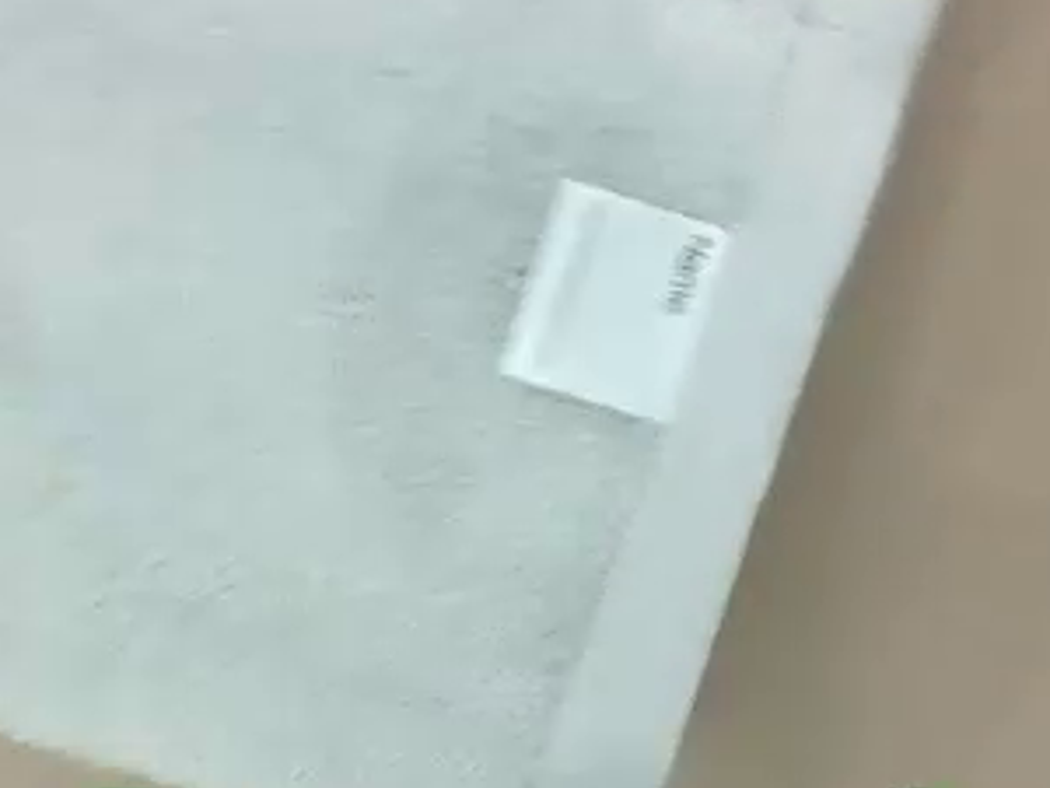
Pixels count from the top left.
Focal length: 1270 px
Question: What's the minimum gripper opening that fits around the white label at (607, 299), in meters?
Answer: 0.027 m.

